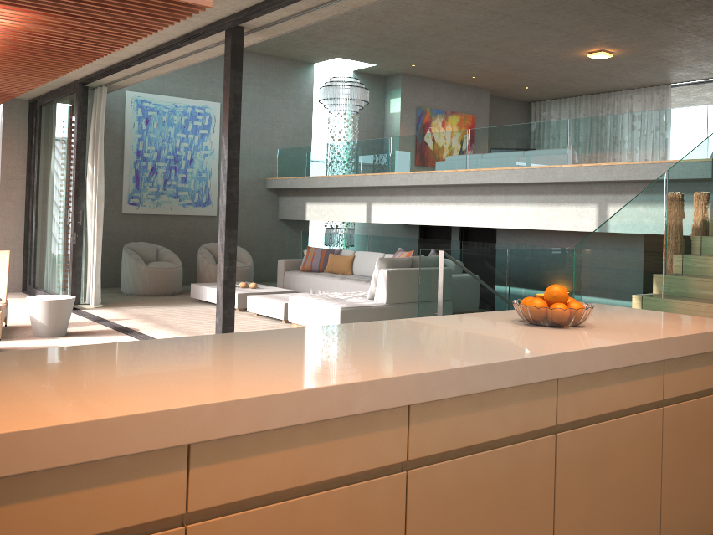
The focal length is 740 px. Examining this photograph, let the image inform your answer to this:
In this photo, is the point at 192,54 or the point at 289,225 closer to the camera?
the point at 192,54

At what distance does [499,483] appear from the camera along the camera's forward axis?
2198 mm

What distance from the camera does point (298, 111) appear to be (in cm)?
1428

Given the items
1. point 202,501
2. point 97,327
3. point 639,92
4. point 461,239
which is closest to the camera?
point 202,501

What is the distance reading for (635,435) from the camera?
2.62 m

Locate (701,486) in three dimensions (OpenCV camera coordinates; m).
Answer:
(1.33, 0.84, 2.91)

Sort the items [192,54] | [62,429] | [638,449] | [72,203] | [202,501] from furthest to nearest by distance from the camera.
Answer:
1. [72,203]
2. [192,54]
3. [638,449]
4. [202,501]
5. [62,429]

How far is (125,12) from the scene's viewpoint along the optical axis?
5341 mm

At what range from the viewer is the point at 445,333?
2621 mm

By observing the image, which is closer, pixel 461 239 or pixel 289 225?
pixel 461 239

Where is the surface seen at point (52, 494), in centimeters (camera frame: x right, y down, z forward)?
(-57, 42, 144)

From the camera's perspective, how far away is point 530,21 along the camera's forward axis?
1078 cm

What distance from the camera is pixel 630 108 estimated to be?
16019mm

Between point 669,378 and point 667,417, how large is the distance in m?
0.14

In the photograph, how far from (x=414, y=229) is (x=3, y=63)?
779cm

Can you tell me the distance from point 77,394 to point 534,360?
128cm

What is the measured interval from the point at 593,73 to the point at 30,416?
1466 centimetres

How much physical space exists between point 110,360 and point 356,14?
9.61 m

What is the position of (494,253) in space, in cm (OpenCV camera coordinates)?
(155, -16, 828)

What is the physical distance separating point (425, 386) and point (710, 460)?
1.60 metres

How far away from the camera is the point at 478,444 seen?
217cm

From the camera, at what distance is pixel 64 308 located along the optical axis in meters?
7.66
